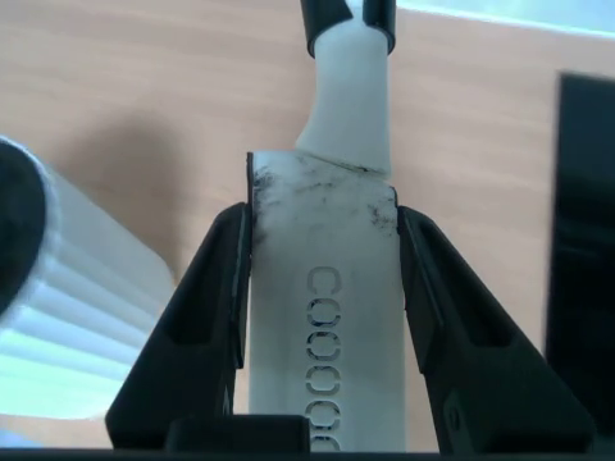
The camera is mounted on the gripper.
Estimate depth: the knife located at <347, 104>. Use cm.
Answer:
13.1
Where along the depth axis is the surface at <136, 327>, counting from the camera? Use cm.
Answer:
30.3
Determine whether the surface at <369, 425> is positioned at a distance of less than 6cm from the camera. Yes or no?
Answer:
no
